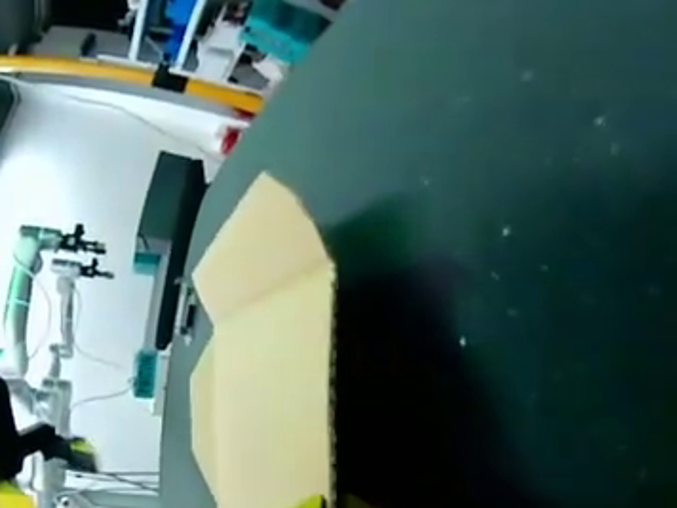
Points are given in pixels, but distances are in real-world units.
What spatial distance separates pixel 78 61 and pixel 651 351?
99.3 cm

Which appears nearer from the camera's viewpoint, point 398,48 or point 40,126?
point 398,48

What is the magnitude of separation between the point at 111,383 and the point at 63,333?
925 mm

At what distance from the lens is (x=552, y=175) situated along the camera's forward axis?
0.313ft

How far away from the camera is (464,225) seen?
12.1cm

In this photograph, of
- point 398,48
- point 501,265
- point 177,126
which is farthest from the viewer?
point 177,126

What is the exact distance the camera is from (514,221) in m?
0.103

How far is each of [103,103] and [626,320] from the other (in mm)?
3753

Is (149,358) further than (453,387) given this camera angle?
Yes

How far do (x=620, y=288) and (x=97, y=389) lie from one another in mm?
3234

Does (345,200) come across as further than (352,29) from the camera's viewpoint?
No

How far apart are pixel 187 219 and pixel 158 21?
2318mm

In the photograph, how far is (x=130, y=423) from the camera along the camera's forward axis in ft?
8.291

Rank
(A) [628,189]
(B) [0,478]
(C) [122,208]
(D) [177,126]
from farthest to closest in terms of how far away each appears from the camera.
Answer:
(D) [177,126] > (C) [122,208] > (B) [0,478] > (A) [628,189]

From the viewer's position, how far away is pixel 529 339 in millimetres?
89

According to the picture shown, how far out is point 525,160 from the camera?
0.345ft

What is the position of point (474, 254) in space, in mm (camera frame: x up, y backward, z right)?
(1, -114, 40)

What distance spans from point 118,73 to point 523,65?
89.1 centimetres

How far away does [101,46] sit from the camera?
8.932ft

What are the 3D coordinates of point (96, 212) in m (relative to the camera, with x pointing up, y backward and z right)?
(0.434, -2.779, -1.917)

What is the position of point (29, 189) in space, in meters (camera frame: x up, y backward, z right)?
(0.697, -2.527, -2.477)

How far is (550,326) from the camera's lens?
85mm

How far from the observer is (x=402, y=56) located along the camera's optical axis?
18.7 centimetres
